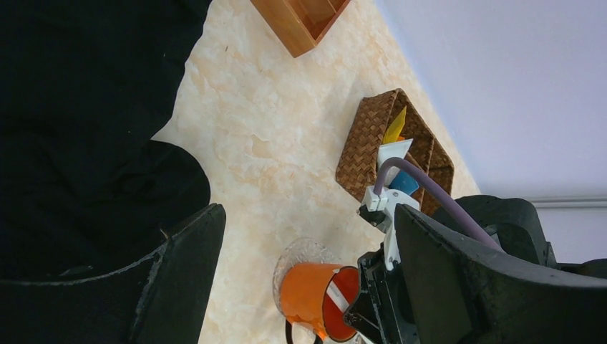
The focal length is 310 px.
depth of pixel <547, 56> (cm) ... 63.2
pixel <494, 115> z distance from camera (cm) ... 79.3
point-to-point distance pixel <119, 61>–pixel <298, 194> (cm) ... 27.6
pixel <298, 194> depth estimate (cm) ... 46.1
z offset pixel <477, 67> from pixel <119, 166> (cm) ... 44.9
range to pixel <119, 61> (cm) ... 27.6
